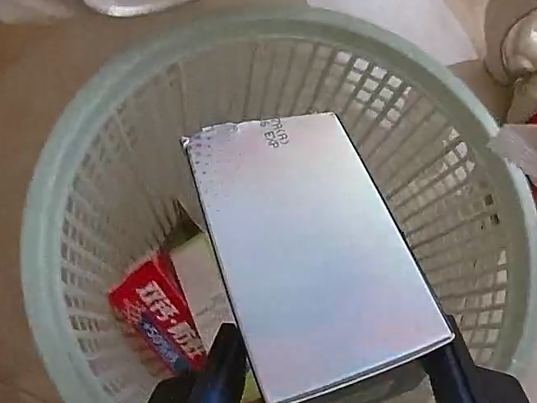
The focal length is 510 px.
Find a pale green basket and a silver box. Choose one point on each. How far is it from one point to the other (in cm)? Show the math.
Pale green basket: pixel (110, 184), depth ~ 24.3 cm
Silver box: pixel (333, 303), depth ~ 9.1 cm
Gap across the image ~ 12.0 cm
Depth gap = 24.3 - 9.1 = 15.2 cm
Distance = sqrt(gap across the image**2 + depth gap**2) = sqrt(12.0**2 + 15.2**2) = 19.4 cm
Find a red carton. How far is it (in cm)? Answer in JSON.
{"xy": [146, 299], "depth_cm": 26.3}
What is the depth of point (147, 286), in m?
0.263
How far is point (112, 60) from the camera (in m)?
0.212
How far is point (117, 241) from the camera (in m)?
0.270
